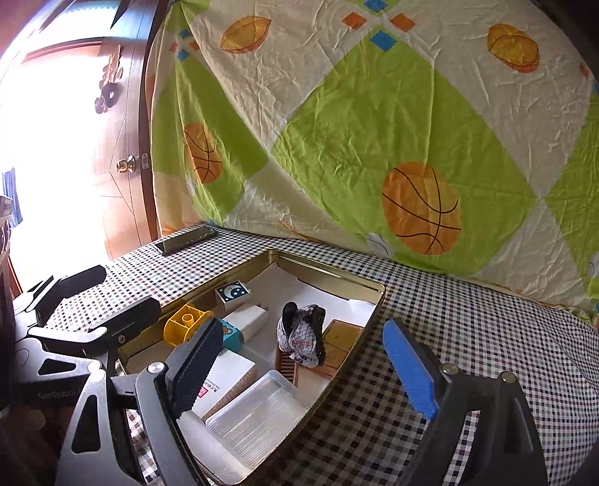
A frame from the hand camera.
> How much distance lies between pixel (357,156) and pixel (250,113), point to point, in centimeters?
~24.7 cm
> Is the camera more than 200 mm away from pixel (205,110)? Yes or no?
Yes
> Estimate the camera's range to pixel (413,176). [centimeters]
I'd say 33.6 cm.
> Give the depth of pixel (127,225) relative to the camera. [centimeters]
76.4 cm from the camera.
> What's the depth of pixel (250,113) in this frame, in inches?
Approximately 16.1 in.
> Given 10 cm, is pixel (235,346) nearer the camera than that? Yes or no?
No
